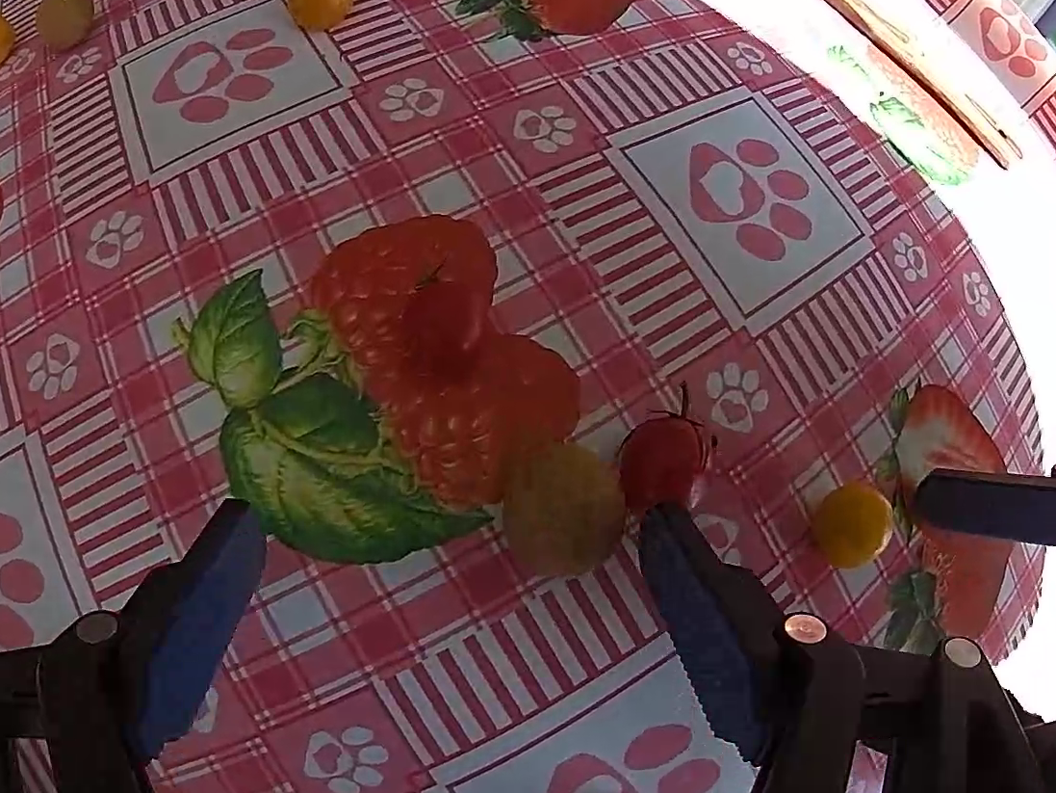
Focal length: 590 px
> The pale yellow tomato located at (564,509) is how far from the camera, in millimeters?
That's 113 millimeters.
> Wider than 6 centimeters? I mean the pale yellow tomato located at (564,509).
No
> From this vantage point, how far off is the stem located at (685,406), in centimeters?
Close to 14.1 centimeters.
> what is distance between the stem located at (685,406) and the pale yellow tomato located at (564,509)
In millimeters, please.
Straight line: 49 millimeters.
